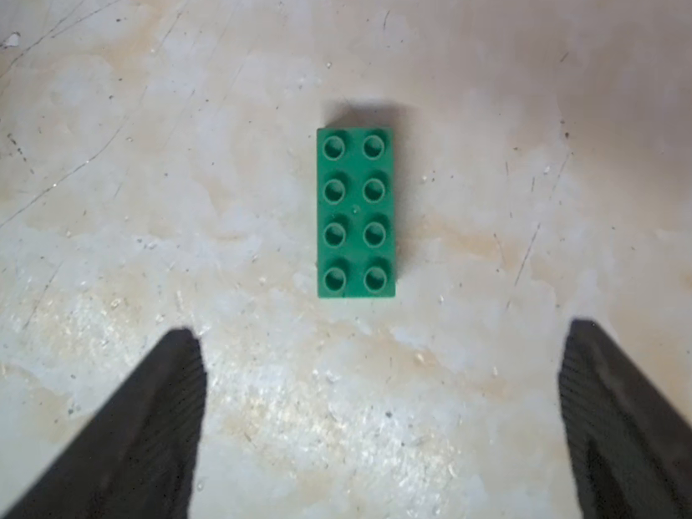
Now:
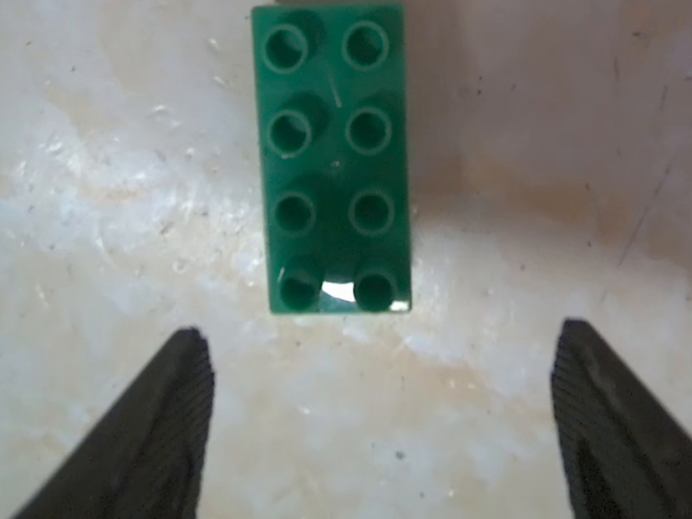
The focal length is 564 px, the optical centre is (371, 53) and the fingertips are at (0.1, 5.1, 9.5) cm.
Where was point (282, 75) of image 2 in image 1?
[331, 161]
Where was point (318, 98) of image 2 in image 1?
[348, 174]
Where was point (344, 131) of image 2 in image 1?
[361, 191]
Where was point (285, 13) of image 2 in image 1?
[333, 131]
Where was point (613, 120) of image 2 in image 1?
[507, 196]
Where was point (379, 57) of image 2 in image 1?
[379, 153]
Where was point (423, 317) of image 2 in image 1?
[403, 315]
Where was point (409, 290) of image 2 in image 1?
[394, 293]
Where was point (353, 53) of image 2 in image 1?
[366, 151]
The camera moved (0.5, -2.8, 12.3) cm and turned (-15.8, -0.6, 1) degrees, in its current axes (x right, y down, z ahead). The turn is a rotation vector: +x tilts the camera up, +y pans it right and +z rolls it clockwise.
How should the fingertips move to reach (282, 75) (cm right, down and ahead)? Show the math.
Match in image 1: (331, 161)
Lens distortion: small, but non-square pixels can throw off triangulation
Estimated depth ≈ 12.1 cm
Right of the camera = (x - centre x) · depth / focal length = (282 - 371) · 12.1 / 564 = -1.9 cm
Down from the camera = (y - centre y) · depth / focal length = (75 - 53) · 12.1 / 564 = 0.5 cm
Offset = (right, down, depth) - fingertips = (-1.9, 0.5, 12.1) - (0.1, 5.1, 9.5) = (-2.0, -4.6, 2.6) cm
If I closed now, would that point be between the fingertips? no
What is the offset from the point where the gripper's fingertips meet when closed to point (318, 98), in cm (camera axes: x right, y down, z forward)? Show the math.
Match in image 1: (348, 174)
Lens distortion: small, but non-square pixels can throw off triangulation
Estimated depth ≈ 12.1 cm
Right of the camera = (x - centre x) · depth / focal length = (318 - 371) · 12.1 / 564 = -1.1 cm
Down from the camera = (y - centre y) · depth / focal length = (98 - 53) · 12.1 / 564 = 1.0 cm
Offset = (right, down, depth) - fingertips = (-1.1, 1.0, 12.1) - (0.1, 5.1, 9.5) = (-1.2, -4.1, 2.6) cm
If I closed now, would that point be between the fingertips? no
